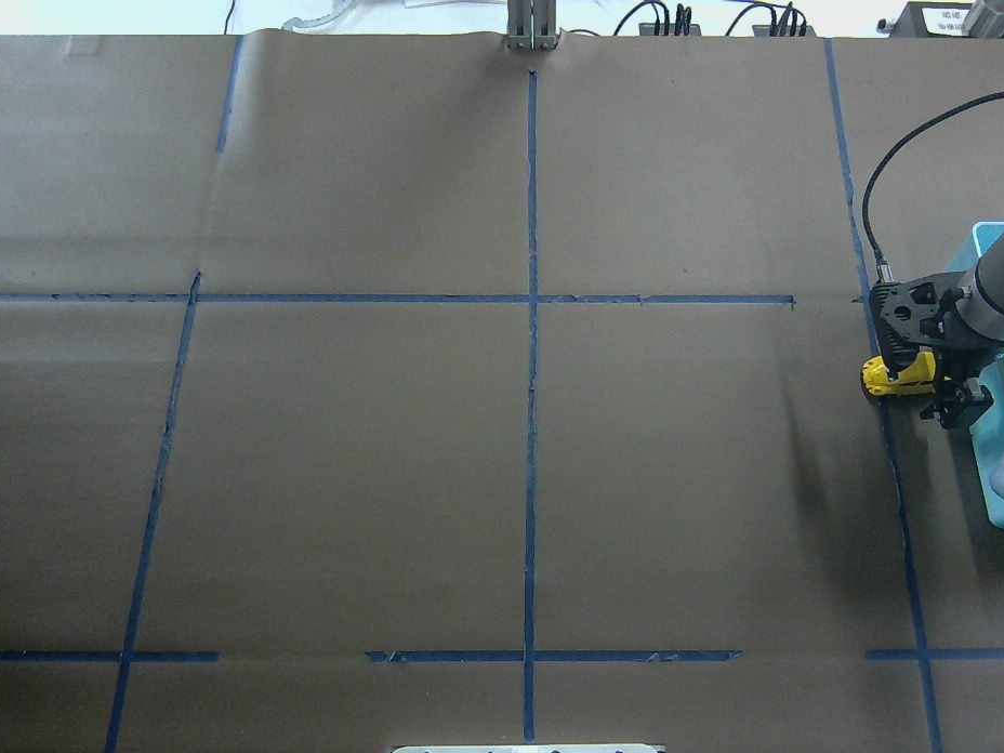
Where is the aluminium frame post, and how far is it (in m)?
(531, 25), 0.992 m
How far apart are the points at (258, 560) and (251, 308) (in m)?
0.296
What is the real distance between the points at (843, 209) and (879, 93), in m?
0.202
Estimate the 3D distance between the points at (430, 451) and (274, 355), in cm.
21.7
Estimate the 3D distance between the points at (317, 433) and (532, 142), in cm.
45.8
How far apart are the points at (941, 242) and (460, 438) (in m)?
0.633
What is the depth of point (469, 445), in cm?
83.3
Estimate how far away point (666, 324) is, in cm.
88.8
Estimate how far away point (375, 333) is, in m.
0.884
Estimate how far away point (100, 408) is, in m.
0.846
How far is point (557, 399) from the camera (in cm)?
85.6
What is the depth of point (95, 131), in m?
0.979
